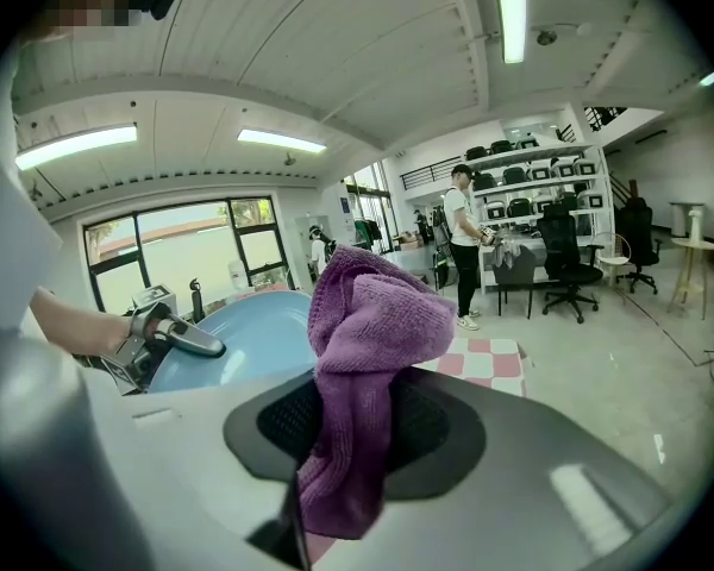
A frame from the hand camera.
closer: the plate at pixel x=245, y=342 or pixel x=260, y=364: pixel x=260, y=364
pixel x=503, y=144 / the plate at pixel x=245, y=342 distance (cm): 327
d(pixel x=260, y=364, pixel x=506, y=173) (cm): 304
